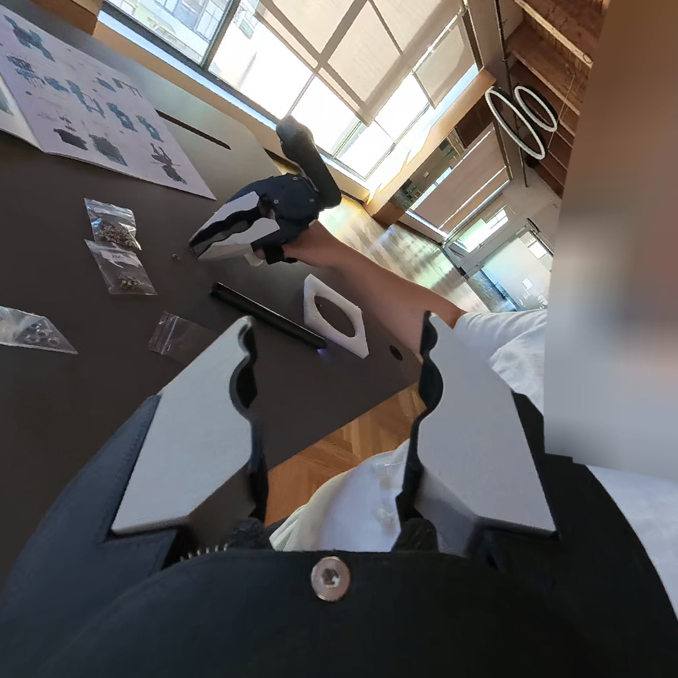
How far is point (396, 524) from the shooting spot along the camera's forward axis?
0.810 feet

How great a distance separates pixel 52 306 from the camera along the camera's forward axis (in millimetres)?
248

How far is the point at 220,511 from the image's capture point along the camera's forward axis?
66mm

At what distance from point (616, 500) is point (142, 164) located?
0.578 metres

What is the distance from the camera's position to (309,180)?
1.360ft

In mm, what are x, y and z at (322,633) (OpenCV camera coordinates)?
(-2, 40, 44)

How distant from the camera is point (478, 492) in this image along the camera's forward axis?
0.065 m

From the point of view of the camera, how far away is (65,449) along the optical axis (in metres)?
0.200

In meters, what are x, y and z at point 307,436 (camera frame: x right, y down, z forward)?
(-0.031, 0.101, 0.340)

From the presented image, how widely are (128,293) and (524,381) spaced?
353 millimetres

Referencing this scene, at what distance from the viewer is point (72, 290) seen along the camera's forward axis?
0.266 meters

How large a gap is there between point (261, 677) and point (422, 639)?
0.021 m

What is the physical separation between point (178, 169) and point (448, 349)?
0.531m

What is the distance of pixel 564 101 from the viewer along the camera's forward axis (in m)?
4.775

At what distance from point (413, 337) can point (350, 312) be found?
0.138 m

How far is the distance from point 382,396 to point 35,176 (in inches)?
17.79

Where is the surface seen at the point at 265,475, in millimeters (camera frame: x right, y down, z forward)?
(-18, 34, 83)

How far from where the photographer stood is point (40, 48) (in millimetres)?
439
